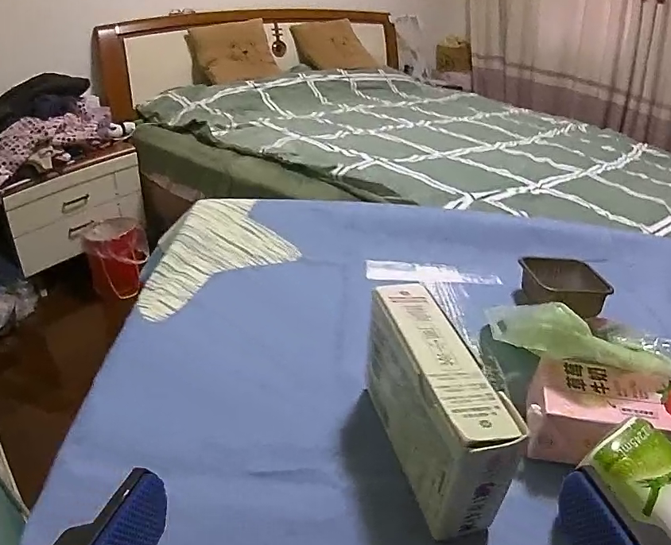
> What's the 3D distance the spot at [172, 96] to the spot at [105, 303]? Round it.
That's roughly 3 feet.
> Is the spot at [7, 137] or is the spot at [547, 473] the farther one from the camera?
The spot at [7, 137] sits farther back.
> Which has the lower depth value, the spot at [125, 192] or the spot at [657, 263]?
The spot at [657, 263] is in front.
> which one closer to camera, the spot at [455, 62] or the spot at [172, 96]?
The nearer one is the spot at [172, 96].
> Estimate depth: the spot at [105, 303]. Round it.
Roughly 6 feet.
